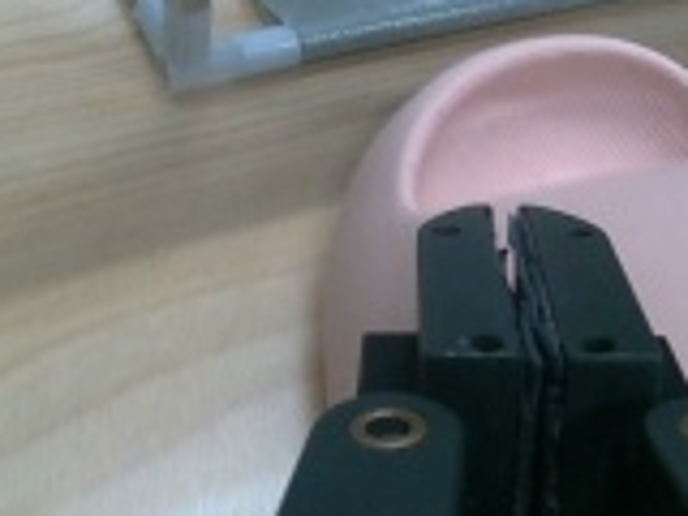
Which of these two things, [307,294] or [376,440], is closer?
[376,440]

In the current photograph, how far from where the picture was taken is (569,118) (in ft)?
0.713

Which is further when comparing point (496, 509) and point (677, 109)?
point (677, 109)

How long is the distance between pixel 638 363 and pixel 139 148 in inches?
6.67

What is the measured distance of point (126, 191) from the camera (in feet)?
0.729

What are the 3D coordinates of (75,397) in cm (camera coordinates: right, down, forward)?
(-5.3, 2.8, 19.2)

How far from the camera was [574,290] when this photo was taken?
0.309 ft

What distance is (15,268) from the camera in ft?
0.678

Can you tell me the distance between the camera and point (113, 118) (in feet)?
0.767

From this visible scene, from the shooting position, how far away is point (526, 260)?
0.350 feet

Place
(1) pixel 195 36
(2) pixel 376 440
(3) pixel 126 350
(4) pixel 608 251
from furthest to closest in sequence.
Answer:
(1) pixel 195 36 → (3) pixel 126 350 → (4) pixel 608 251 → (2) pixel 376 440

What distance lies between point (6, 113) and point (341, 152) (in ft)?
0.259

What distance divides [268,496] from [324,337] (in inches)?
1.53

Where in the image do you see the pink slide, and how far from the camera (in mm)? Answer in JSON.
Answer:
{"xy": [672, 281], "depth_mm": 145}

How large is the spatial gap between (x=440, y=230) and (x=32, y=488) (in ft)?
0.347

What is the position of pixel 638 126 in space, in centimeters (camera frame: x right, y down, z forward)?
(7.1, -3.2, 22.0)

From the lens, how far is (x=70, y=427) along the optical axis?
0.189 m

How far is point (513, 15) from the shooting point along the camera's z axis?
0.911 feet
